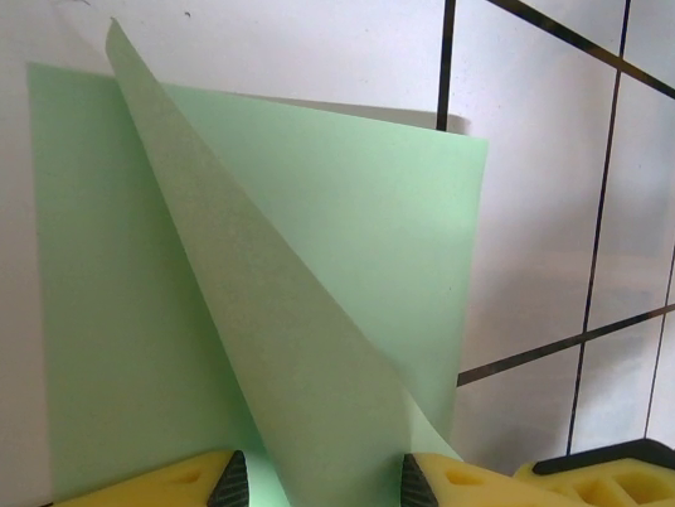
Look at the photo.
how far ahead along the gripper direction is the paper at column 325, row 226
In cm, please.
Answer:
2.6
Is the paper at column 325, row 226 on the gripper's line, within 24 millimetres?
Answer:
No.
